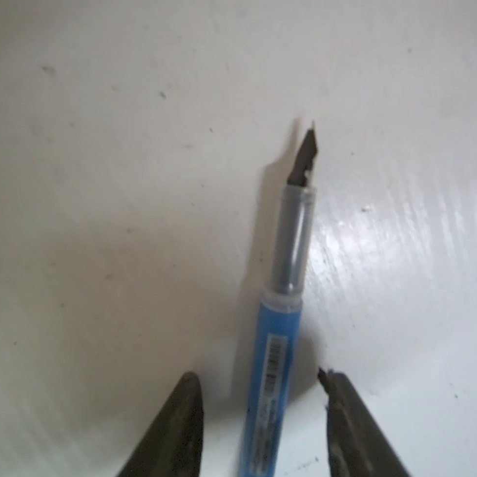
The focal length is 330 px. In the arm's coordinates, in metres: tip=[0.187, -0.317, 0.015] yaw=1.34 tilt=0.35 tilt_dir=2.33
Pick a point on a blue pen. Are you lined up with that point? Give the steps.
Blue pen: pixel (281, 297)
Going straight down, the gripper lands at: (262, 390)
Error right in the picture: about 0.006 m
Error up in the picture: about 0.026 m
Picture right, in the arm's axes = (cos(yaw), sin(yaw)) = (cos(1.34), sin(1.34)) = (0.229, 0.973)
Picture up, in the arm's axes = (-sin(yaw), cos(yaw)) = (-0.973, 0.229)
Move = error right * picture right + error up * picture up = 0.006 * (0.229, 0.973) + 0.026 * (-0.973, 0.229) = (-0.024, 0.012) m
Target = tip + move = (0.187, -0.317) + (-0.024, 0.012) = (0.163, -0.305) m
Length of the move = sqrt((-0.024)^2 + 0.012^2) = 0.027 m
Lined up (within 0.02 m)? 0.027 >= 0.02, so no
